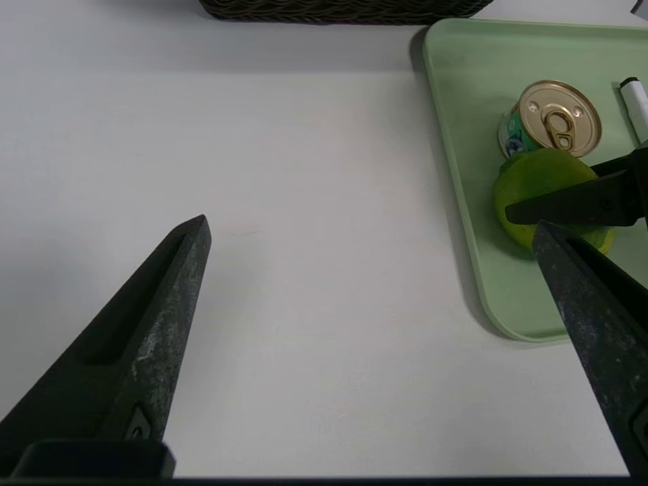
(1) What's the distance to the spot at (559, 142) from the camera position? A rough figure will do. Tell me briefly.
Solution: The range from the camera to the spot at (559, 142) is 304mm.
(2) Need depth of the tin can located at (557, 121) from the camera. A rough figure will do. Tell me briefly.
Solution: The tin can located at (557, 121) is at a depth of 310mm.
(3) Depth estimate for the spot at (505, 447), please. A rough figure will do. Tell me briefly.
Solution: The camera is separated from the spot at (505, 447) by 262mm.
